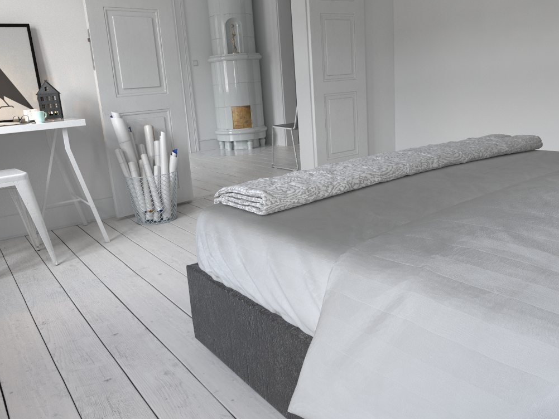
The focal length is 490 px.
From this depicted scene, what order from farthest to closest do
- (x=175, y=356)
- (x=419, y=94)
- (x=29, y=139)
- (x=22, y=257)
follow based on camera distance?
1. (x=419, y=94)
2. (x=29, y=139)
3. (x=22, y=257)
4. (x=175, y=356)

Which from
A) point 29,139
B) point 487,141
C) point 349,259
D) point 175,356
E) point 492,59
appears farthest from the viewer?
point 492,59

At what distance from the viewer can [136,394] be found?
1.52 metres

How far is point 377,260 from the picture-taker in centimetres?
101

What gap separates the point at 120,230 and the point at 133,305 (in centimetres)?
131

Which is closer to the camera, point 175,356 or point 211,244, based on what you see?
point 211,244

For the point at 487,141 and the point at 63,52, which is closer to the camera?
the point at 487,141

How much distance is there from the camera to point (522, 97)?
13.6ft

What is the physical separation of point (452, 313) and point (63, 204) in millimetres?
3303

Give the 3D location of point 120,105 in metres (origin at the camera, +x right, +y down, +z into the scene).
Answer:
(-1.14, -0.74, 3.53)

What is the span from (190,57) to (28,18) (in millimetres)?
3962

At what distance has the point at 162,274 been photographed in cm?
251

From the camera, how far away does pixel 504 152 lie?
77.6 inches

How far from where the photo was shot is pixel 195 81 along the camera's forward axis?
7.17 meters

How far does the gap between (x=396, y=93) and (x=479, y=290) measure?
15.4 ft

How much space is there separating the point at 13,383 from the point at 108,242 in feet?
5.11

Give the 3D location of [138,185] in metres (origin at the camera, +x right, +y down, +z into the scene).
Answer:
(-0.97, -0.16, 3.38)

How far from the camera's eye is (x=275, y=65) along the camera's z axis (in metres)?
7.09

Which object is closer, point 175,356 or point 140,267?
point 175,356

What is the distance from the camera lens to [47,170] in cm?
345

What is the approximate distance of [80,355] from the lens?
1.78 m

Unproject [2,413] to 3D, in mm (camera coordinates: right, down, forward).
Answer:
(-829, 610, 1481)

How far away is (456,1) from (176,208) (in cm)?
312
